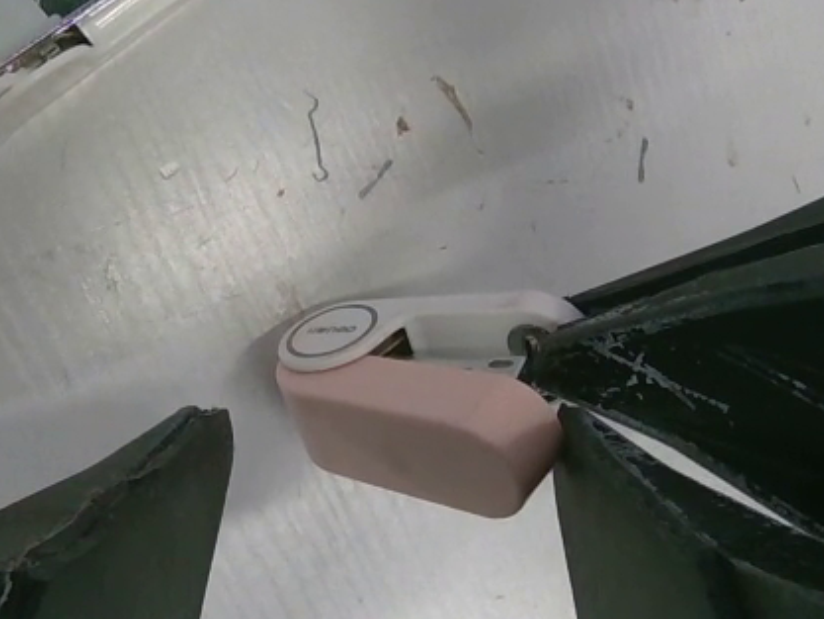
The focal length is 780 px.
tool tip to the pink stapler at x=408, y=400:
0.4 in.
